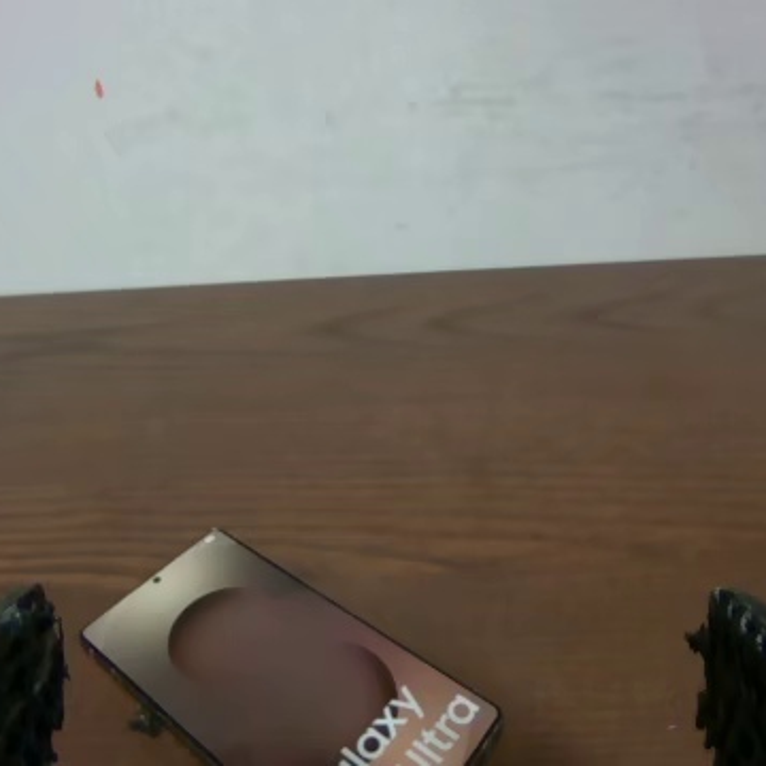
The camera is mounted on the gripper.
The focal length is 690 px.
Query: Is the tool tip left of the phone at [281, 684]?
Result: no
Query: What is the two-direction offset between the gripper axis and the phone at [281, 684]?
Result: 1.8 inches to the left and 5.9 inches down
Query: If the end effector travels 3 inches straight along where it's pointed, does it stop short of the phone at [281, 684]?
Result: yes
